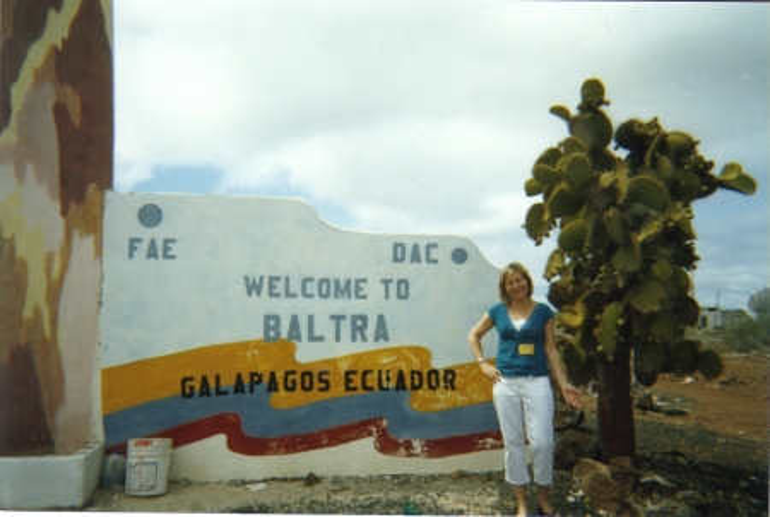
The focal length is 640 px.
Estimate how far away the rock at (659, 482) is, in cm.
488.3
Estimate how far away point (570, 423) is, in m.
5.57
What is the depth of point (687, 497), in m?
4.68
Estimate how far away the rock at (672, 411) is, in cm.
736.9
